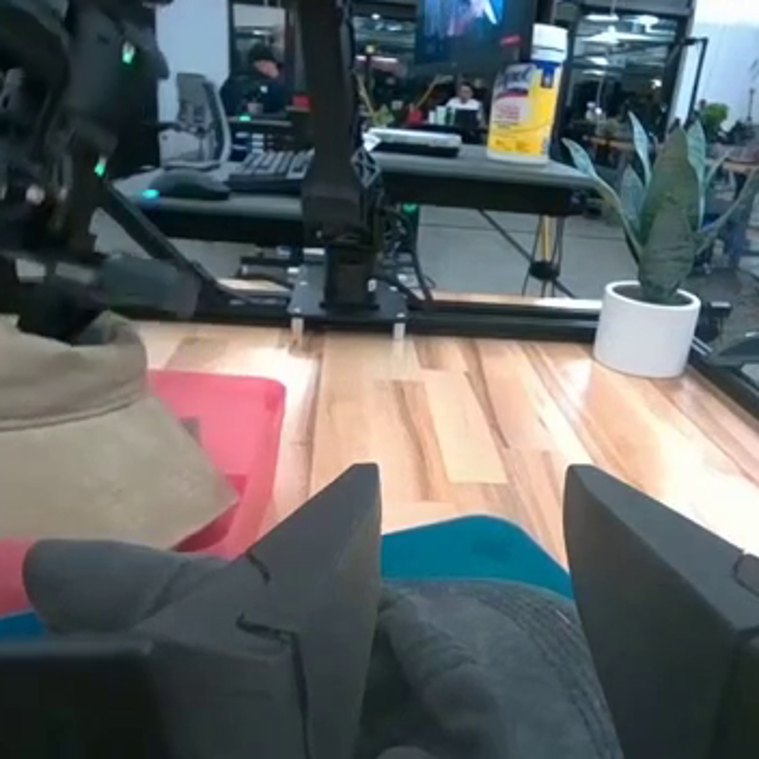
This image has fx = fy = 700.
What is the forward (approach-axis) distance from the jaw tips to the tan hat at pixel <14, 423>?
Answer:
18.7 cm.
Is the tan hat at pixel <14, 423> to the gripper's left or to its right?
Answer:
Left.
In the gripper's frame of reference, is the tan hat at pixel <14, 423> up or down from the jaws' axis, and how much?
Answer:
Down: 7.4 cm.
